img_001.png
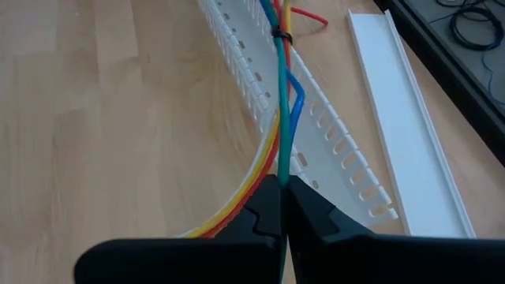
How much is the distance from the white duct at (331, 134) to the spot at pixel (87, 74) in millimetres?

260 mm

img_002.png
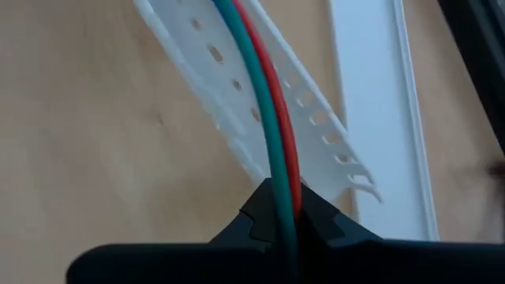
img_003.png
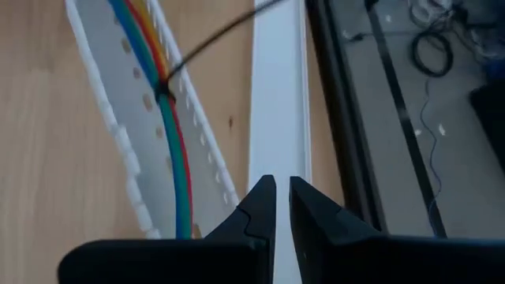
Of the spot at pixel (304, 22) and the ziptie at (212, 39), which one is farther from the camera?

the spot at pixel (304, 22)

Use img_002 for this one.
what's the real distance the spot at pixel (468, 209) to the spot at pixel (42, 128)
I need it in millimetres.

292 mm

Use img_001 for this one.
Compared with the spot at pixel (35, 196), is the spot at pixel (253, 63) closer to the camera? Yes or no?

no

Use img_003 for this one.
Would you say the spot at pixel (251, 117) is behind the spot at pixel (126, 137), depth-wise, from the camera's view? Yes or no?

yes

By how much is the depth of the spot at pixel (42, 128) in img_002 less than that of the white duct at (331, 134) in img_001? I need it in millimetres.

80 mm

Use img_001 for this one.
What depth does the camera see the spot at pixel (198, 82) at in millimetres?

269 mm

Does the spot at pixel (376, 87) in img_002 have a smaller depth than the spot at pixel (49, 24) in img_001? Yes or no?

yes

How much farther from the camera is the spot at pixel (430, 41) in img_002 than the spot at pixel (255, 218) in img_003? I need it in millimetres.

120 mm

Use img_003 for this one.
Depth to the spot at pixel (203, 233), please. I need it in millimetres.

177 mm

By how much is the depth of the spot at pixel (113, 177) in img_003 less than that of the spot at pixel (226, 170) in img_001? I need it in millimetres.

55 mm

